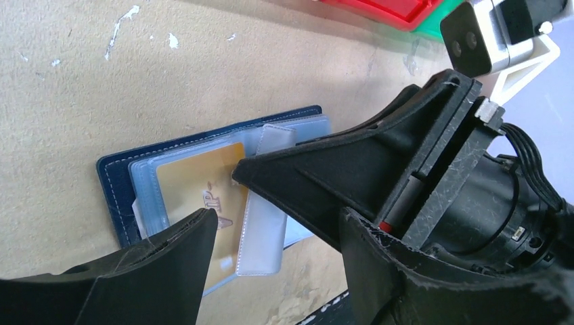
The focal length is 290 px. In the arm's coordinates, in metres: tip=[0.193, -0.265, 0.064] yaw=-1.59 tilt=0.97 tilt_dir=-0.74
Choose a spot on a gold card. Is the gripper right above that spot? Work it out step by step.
Gold card: at (197, 186)
Spot straight below the gripper: (218, 193)
Offset right in the picture ≈ -0.019 m
Offset up in the picture ≈ 0.009 m
Picture right, in the arm's axes = (cos(yaw), sin(yaw)) = (cos(-1.59), sin(-1.59)) = (-0.019, -1.000)
Picture up, in the arm's axes = (-sin(yaw), cos(yaw)) = (1.000, -0.019)
Move = offset right × picture right + offset up × picture up = -0.019 × (-0.019, -1.000) + 0.009 × (1.000, -0.019) = (0.009, 0.019) m
Target = tip + move = (0.193, -0.265) + (0.009, 0.019) = (0.202, -0.246) m
Distance to move = √(0.009² + 0.019²) = 0.021 m
Lined up (within 0.02 m)? 0.021 ≥ 0.02, so no
